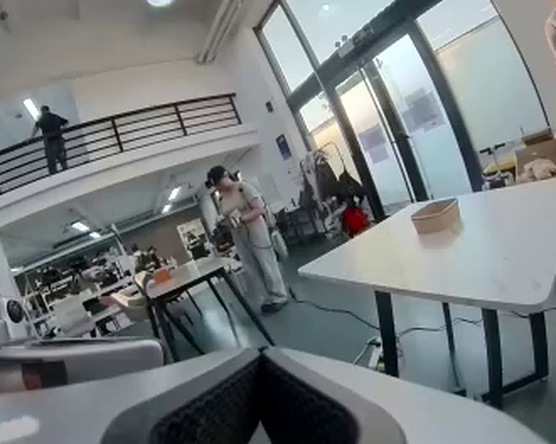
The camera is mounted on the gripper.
deeper of the container located at (435, 216) and the spot at (447, 311): The spot at (447, 311).
range delta the spot at (169, 249) minus the spot at (364, 311): 553 cm.
the spot at (354, 248) depth estimate: 86 cm.
measured depth of the spot at (108, 110): 397 cm.
the spot at (169, 249) distance from the container located at (435, 216): 767 cm.
sensor-to-spot at (91, 26) distance: 350 cm.
measured depth of the spot at (290, 189): 489 cm.
